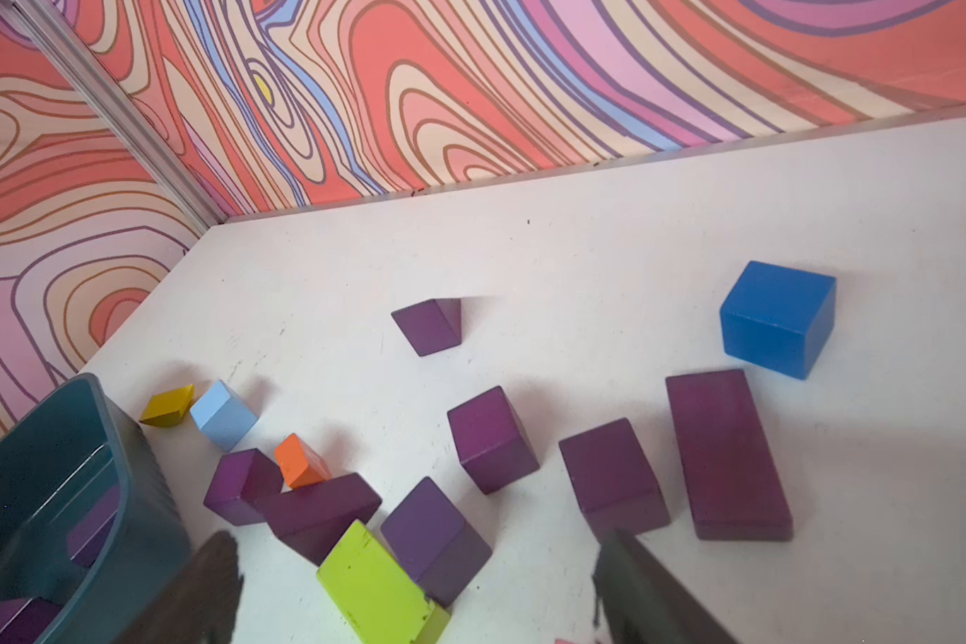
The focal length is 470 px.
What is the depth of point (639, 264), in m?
0.282
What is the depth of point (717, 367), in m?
0.219
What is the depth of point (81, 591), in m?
0.224
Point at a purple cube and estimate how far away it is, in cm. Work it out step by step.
Position in the image: (442, 550)
Edge pixels: (405, 570), (464, 517)
Span in the image = √((464 - 405)² + (570 - 517)²) = 79 px
True span ≈ 3.1 cm
Distance = focal length × true span / span in the image = 470 × 3.1 / 79 = 18.4 cm
